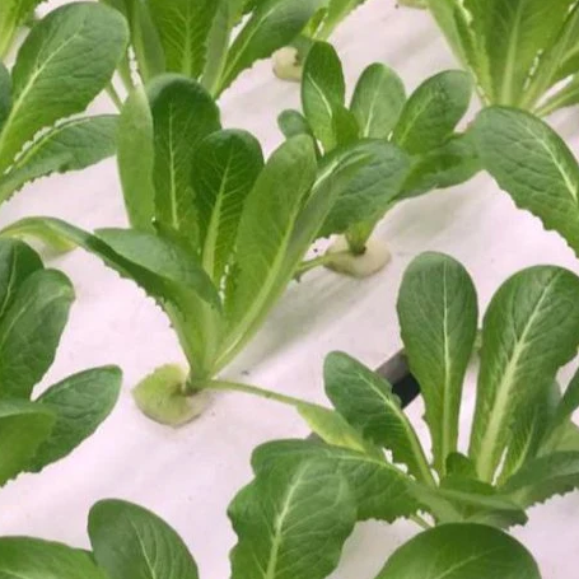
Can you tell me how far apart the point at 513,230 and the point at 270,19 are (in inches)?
8.0

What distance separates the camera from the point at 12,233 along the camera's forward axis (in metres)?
0.69

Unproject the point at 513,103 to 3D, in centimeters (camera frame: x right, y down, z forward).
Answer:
(15, -13, 85)

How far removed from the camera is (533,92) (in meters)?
0.85

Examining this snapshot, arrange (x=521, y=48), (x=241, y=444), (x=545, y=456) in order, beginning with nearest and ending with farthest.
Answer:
(x=545, y=456), (x=241, y=444), (x=521, y=48)

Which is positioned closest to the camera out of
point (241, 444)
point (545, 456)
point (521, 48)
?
point (545, 456)

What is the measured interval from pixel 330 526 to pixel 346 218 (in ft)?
0.68

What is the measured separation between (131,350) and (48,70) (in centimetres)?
16

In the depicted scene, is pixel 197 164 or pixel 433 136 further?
pixel 433 136

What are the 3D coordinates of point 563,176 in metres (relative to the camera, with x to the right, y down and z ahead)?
(0.14, -0.06, 0.66)

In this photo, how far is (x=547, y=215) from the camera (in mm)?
656

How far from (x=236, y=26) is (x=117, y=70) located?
0.09 m

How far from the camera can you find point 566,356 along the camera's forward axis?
1.89 feet

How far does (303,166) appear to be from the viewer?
0.56 metres

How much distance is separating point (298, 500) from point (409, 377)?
24cm

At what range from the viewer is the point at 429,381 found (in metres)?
0.59

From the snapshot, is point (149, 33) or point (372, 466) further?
point (149, 33)

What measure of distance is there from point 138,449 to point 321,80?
0.23 metres

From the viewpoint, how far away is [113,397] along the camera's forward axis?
52cm

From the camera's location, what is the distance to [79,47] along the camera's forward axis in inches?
27.0

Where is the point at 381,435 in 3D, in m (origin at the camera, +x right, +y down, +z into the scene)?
(0.04, 0.07, 0.57)

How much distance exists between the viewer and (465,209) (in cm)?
81
